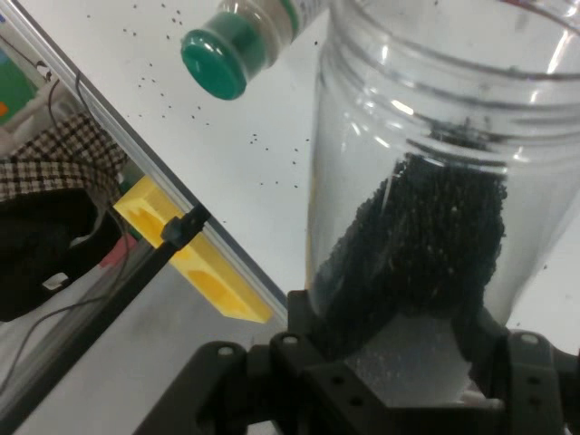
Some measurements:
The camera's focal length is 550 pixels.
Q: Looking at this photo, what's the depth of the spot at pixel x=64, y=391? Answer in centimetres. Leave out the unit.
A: 179.5
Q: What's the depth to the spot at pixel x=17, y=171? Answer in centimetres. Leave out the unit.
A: 114.1
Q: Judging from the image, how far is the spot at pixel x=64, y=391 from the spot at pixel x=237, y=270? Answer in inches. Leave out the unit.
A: 47.8
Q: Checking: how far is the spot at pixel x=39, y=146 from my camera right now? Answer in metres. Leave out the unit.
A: 1.176
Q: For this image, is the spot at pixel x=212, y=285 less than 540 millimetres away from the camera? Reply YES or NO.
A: NO
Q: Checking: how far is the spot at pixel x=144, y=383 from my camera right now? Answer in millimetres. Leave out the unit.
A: 1508
